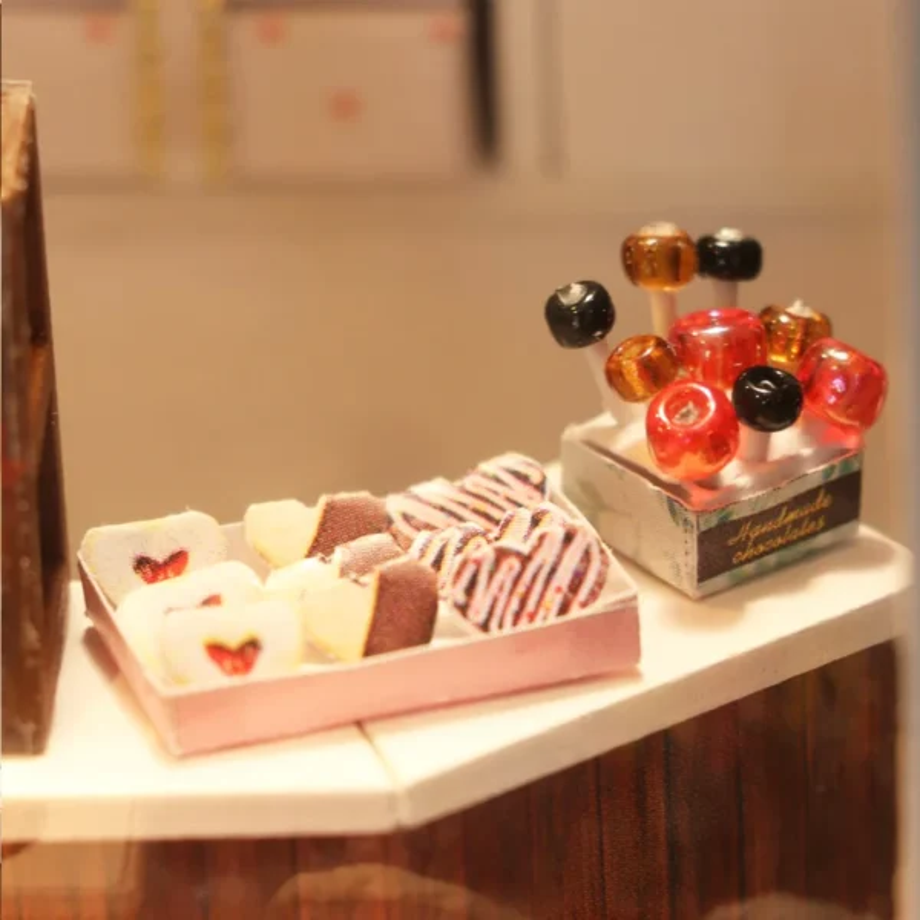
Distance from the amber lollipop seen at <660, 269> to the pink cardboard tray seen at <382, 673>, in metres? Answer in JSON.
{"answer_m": 0.022}
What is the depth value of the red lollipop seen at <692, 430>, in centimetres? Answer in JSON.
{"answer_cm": 8.2}
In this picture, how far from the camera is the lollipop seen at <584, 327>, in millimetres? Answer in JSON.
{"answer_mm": 86}
